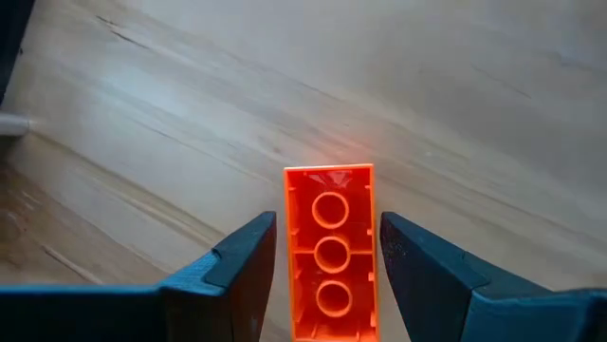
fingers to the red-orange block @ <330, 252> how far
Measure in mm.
13 millimetres
